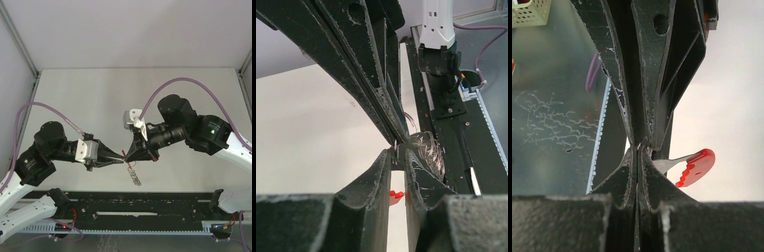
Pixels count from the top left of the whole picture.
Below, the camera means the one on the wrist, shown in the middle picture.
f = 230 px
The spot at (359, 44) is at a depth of 0.11 m.
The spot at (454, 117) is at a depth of 0.53 m.
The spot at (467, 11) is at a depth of 0.73 m.
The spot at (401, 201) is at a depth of 0.46 m.
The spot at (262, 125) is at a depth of 0.70 m.
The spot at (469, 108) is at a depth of 0.53 m.
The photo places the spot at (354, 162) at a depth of 0.54 m.
